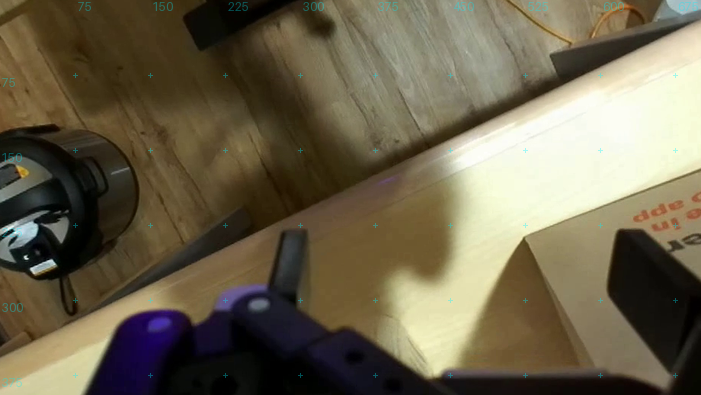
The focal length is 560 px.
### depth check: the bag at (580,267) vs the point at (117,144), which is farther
The point at (117,144).

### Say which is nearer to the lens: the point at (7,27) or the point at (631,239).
The point at (631,239).

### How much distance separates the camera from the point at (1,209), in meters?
1.046 m.

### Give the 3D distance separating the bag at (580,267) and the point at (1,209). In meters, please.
1.041 m.

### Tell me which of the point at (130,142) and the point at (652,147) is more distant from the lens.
The point at (130,142).

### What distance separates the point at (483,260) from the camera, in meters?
0.492 m.

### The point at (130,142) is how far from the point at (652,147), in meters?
1.117 m.

